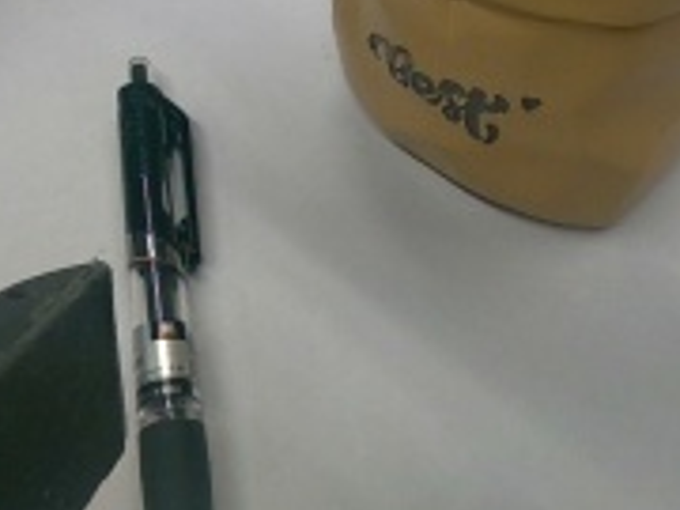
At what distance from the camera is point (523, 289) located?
0.534 ft

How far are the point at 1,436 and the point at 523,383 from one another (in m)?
0.101

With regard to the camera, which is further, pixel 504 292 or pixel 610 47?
pixel 504 292

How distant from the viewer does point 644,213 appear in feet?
0.551

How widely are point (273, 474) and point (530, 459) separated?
0.046m

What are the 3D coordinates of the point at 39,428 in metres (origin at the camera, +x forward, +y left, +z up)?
(0.079, 0.028, -0.016)

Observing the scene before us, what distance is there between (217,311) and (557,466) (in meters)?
0.073

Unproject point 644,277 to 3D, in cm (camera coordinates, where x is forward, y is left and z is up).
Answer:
(16.0, -6.1, -0.5)

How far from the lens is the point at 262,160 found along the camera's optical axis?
189 mm

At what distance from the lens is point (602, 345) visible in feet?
0.505

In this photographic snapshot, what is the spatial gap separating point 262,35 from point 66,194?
2.49 inches

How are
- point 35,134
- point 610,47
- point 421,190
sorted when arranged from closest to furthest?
point 610,47, point 421,190, point 35,134

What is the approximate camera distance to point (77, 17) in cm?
22.4

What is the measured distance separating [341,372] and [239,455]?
2.4 centimetres

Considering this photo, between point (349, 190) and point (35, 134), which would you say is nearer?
point (349, 190)

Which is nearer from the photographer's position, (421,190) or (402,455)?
(402,455)

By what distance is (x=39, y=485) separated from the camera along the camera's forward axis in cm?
8.0

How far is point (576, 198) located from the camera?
15.6cm

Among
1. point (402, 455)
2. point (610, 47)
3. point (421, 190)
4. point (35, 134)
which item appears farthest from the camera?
point (35, 134)

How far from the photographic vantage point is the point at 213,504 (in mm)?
144

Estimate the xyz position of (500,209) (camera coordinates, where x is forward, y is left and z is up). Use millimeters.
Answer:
(173, -34, 10)

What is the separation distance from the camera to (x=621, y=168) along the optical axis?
0.485 ft
